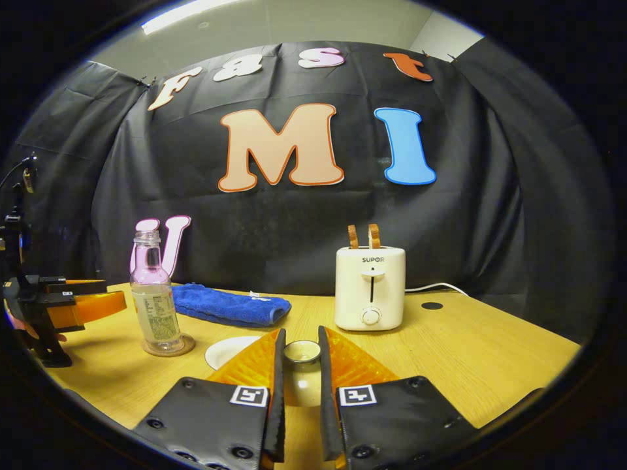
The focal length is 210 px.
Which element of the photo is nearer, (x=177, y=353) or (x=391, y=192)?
(x=177, y=353)

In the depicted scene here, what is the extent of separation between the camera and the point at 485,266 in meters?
0.493

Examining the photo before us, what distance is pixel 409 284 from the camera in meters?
0.574

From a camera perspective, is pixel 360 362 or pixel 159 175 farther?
pixel 159 175

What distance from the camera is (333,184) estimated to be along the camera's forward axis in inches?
23.77

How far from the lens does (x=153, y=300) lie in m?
0.216

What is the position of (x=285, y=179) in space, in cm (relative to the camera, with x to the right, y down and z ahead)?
(-8.5, -19.4, 61.7)

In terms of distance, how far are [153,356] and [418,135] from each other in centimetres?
90.1

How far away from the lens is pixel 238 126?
612 millimetres

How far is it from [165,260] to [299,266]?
18.55 inches

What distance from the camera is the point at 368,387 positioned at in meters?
0.061

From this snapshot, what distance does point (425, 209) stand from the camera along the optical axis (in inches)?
21.82

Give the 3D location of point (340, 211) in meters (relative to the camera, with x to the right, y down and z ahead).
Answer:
(0.080, -0.079, 0.610)

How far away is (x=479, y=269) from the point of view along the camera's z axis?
50.3cm

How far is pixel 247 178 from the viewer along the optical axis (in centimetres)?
61.7

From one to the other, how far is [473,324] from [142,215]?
106.5cm

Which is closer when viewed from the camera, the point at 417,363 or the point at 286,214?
the point at 417,363

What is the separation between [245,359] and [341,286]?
0.295 metres

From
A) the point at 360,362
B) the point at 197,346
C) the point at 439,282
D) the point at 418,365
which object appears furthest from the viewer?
the point at 439,282

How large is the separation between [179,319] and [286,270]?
366 mm

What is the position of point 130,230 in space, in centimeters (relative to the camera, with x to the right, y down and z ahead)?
(-71.3, -2.8, 59.7)

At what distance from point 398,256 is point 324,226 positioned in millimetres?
312

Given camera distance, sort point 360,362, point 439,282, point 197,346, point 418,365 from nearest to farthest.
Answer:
point 360,362 < point 418,365 < point 197,346 < point 439,282
